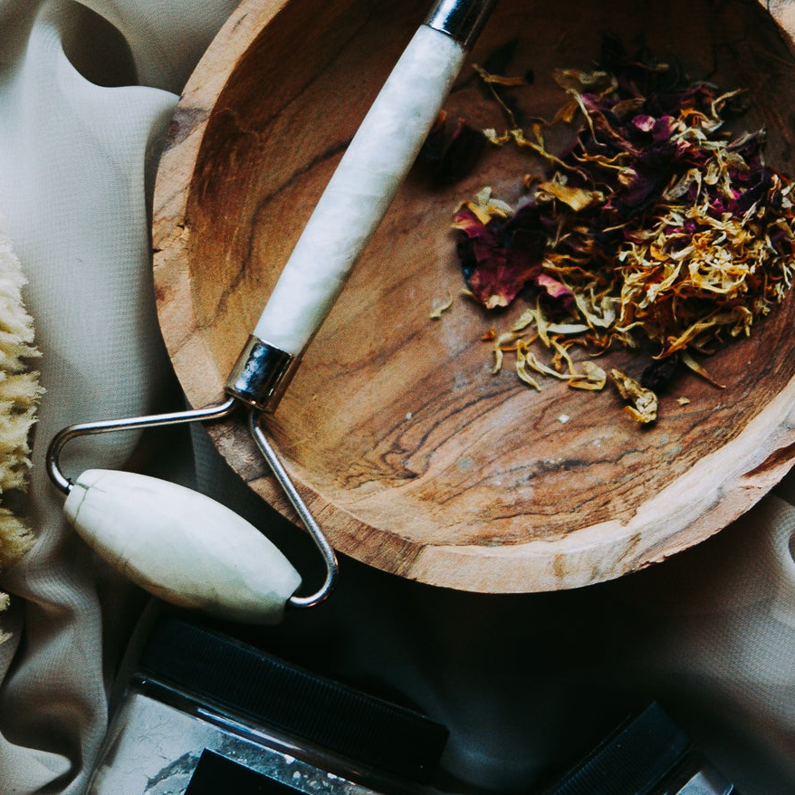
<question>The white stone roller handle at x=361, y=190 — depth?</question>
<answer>~31.1 cm</answer>
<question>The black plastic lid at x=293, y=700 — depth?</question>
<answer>~31.3 cm</answer>
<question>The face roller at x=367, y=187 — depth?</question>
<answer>~31.1 cm</answer>
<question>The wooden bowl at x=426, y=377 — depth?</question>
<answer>~35.1 cm</answer>
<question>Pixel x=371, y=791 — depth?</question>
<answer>~31.5 cm</answer>
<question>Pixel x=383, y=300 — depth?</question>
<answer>~35.2 cm</answer>
